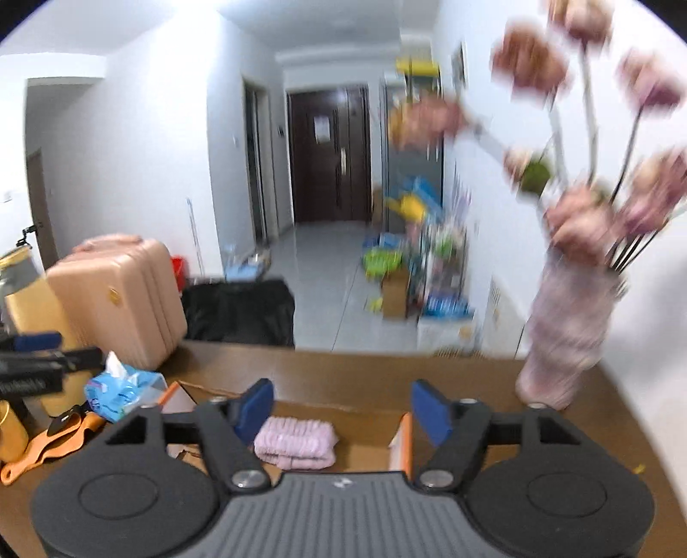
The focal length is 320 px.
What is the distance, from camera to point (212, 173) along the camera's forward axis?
242.1cm

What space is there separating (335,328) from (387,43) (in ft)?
12.310

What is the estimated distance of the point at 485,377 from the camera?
51.1 centimetres

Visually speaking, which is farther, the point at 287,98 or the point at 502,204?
the point at 287,98

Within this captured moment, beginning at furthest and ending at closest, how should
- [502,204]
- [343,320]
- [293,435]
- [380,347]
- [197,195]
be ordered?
1. [197,195]
2. [343,320]
3. [380,347]
4. [502,204]
5. [293,435]

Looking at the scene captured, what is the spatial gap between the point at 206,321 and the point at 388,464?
3.448ft

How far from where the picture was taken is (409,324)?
2131 mm

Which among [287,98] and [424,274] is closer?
[424,274]

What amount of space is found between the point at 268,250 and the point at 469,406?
386.3 centimetres

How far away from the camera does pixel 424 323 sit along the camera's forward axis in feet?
5.172

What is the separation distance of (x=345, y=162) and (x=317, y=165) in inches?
16.43

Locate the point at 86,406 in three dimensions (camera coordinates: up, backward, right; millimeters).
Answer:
(-179, -429, -480)

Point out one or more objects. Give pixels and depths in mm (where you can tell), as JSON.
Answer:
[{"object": "blue tissue pack", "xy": [123, 393], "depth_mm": 399}, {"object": "pink suitcase", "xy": [120, 296], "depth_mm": 441}, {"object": "open cardboard box", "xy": [399, 442], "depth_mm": 339}, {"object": "folded pink towel", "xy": [295, 442], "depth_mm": 366}, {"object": "orange strap", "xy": [47, 447]}]

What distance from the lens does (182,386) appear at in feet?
1.368

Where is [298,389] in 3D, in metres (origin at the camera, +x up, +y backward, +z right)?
(-0.130, -0.507, -0.076)

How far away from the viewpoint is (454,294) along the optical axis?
1.953 meters

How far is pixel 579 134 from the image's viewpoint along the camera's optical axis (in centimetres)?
53.7

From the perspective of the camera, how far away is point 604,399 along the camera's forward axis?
1.351 feet
